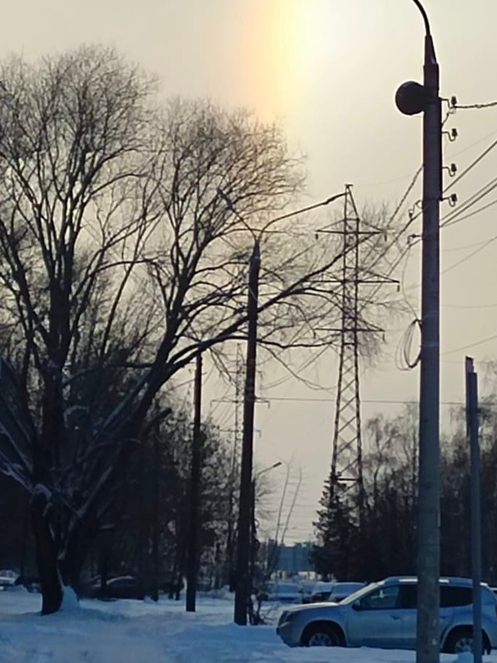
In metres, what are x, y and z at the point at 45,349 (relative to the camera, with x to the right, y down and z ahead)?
(-5.82, 0.50, 54.45)

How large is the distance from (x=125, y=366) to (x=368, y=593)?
1854 cm

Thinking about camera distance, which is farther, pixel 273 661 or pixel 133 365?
pixel 133 365

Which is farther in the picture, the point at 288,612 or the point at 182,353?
the point at 182,353

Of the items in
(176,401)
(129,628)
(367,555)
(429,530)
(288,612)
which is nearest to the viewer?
(429,530)

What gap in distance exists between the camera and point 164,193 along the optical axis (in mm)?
52846

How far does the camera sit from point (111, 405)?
184ft

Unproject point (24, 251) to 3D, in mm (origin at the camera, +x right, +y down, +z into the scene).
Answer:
(-6346, -2291, 53892)

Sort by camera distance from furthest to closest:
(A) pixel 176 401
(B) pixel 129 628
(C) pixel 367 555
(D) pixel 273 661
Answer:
1. (A) pixel 176 401
2. (C) pixel 367 555
3. (B) pixel 129 628
4. (D) pixel 273 661

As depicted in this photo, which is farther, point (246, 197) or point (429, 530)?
point (246, 197)

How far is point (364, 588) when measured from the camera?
1469 inches

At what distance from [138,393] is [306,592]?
19.9 meters

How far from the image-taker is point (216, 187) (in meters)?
52.6

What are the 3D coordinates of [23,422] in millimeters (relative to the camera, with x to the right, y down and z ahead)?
(-6241, 2507, 52947)

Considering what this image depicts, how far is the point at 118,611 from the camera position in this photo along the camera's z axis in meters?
60.6

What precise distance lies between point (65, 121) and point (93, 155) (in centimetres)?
122

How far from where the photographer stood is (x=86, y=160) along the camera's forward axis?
173ft

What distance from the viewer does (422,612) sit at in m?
21.4

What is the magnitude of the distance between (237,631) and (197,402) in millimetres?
15164

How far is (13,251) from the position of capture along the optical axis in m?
52.8

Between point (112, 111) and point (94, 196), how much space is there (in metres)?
2.47

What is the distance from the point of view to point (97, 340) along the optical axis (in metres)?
56.0

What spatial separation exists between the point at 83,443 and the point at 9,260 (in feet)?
19.0
